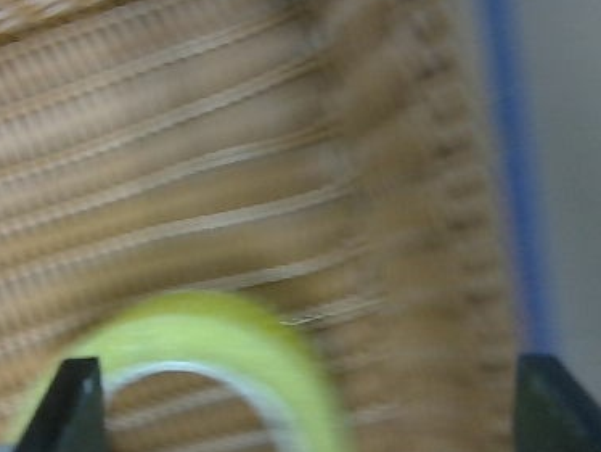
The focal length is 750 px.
the surface at 257,274 distance to camera (m): 0.292
camera-to-surface at 513,31 distance (m): 0.286
depth reading for the surface at 312,195 (m): 0.289
camera range to the surface at 399,168 (m): 0.253
